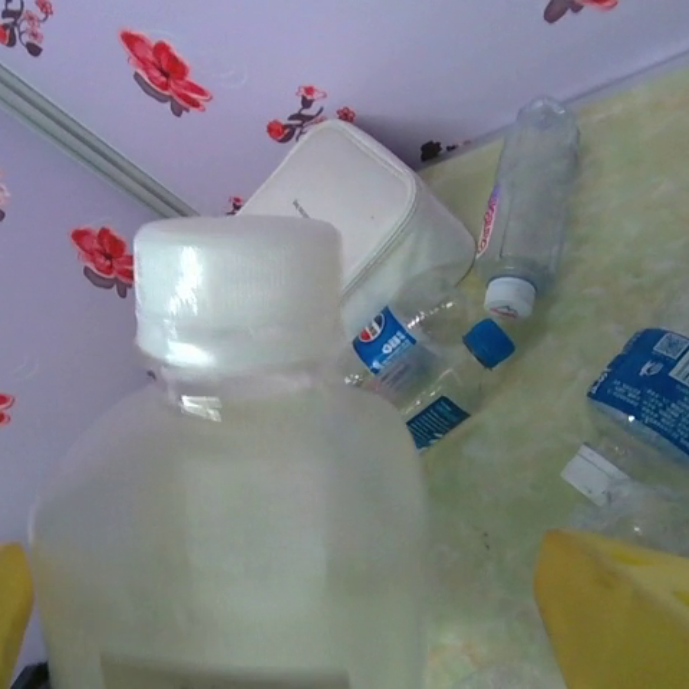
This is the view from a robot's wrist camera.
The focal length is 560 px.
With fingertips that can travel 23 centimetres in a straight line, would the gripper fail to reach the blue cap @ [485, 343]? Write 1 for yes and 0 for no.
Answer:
1
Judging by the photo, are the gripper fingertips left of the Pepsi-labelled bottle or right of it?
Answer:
left
